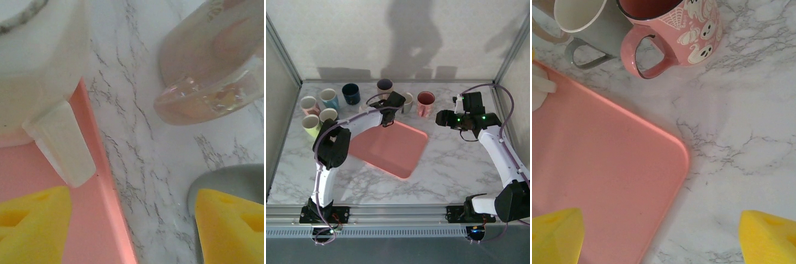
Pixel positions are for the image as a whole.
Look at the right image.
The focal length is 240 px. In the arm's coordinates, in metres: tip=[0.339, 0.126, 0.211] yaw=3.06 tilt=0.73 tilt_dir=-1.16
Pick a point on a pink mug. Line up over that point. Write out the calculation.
Pink mug: pixel (687, 20)
Going straight down, the gripper lands at: (729, 193)
Error right in the picture ≈ -0.016 m
Error up in the picture ≈ 0.159 m
Picture right, in the arm's axes = (cos(yaw), sin(yaw)) = (cos(3.06), sin(3.06)) = (-0.997, 0.082)
Picture up, in the arm's axes = (-sin(yaw), cos(yaw)) = (-0.082, -0.997)
Move = error right * picture right + error up * picture up = -0.016 * (-0.997, 0.082) + 0.159 * (-0.082, -0.997) = (0.003, -0.160) m
Goal = tip + move = (0.339, 0.126) + (0.003, -0.160) = (0.342, -0.034) m
Distance to move = sqrt(0.003^2 + (-0.160)^2) = 0.160 m
Lined up already (within 0.02 m)? 0.160 >= 0.02, so no
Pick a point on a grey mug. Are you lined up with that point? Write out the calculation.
Grey mug: pixel (588, 14)
Going straight down, the gripper lands at: (729, 193)
Error right in the picture ≈ -0.156 m
Error up in the picture ≈ 0.226 m
Picture right, in the arm's axes = (cos(yaw), sin(yaw)) = (cos(3.06), sin(3.06)) = (-0.997, 0.082)
Picture up, in the arm's axes = (-sin(yaw), cos(yaw)) = (-0.082, -0.997)
Move = error right * picture right + error up * picture up = -0.156 * (-0.997, 0.082) + 0.226 * (-0.082, -0.997) = (0.137, -0.238) m
Goal = tip + move = (0.339, 0.126) + (0.137, -0.238) = (0.476, -0.112) m
Distance to move = sqrt(0.137^2 + (-0.238)^2) = 0.275 m
Lined up (within 0.02 m)? 0.275 >= 0.02, so no
